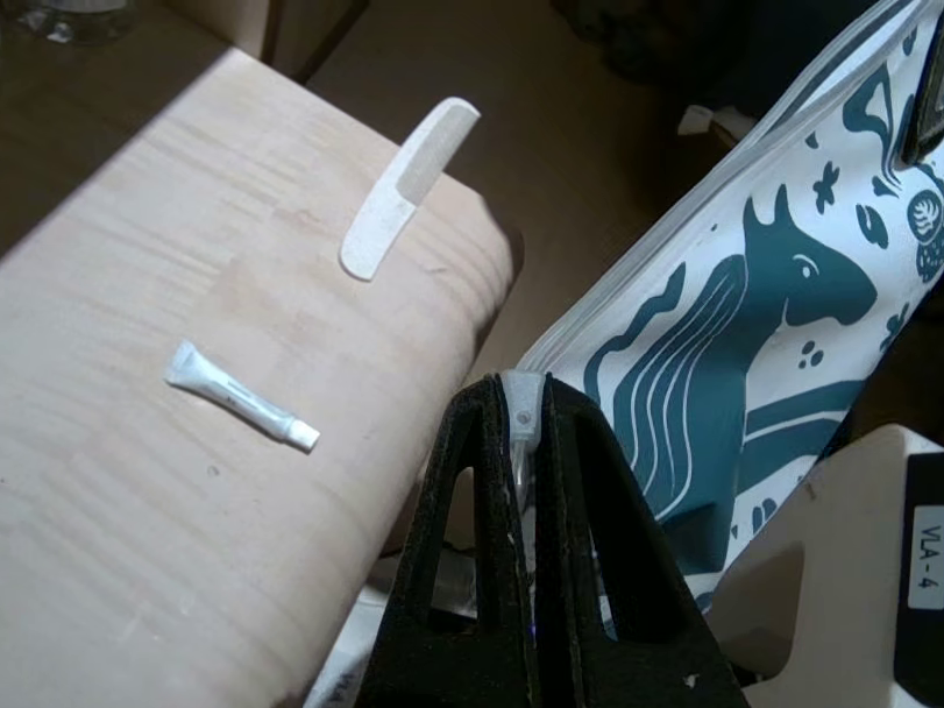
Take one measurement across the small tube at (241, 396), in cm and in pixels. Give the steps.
Physical size ~ 7.2 cm
Edge pixels: (172, 360), (318, 437)
Size in the image = sqrt((318 - 172)**2 + (437 - 360)**2) = 165 px
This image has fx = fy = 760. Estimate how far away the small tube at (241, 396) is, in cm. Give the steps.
Distance from the camera = focal length * physical size / size in the image = 760 * 7.2 / 165 = 33.2 cm
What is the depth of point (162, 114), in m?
0.393
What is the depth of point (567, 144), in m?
1.707
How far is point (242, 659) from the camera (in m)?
0.296
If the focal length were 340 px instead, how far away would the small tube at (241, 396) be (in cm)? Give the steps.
Distance from the camera = focal length * physical size / size in the image = 340 * 7.2 / 165 = 14.8 cm
